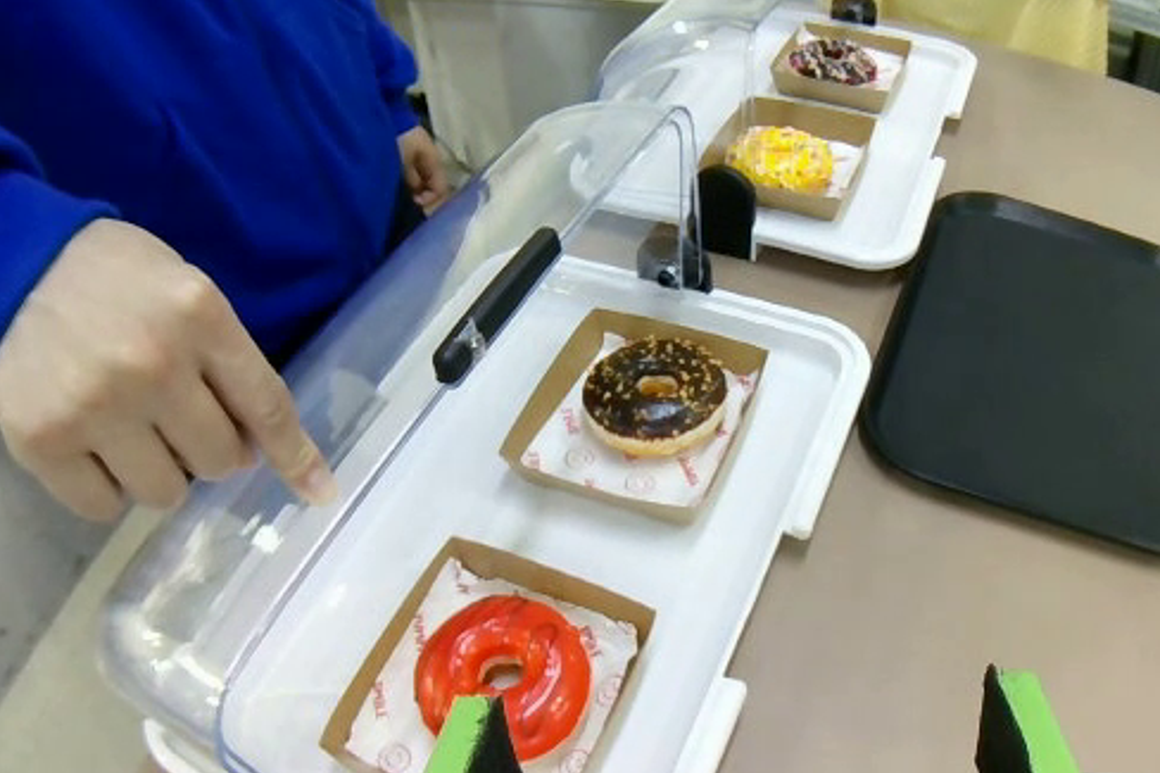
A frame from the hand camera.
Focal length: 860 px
Question: The brown donut at (657, 393): how wide? Measure in meters. Tell me briefly.
Answer: About 0.092 m, judging by the image.

Question: The black tray at (1047, 365) is how far from the camera? Measure in meters. Answer in a sentence.
Answer: The depth is 0.607 m.

Question: How far is the brown donut at (657, 393) located from the black tray at (1047, 365)? Measure in meters. Tell me briefly.
Answer: Around 0.296 m, point to point.

Question: Looking at this photo, what's the depth of the red-glazed donut at (502, 631)? Measure in meters. Tell me briefly.
Answer: Maybe 0.434 m.

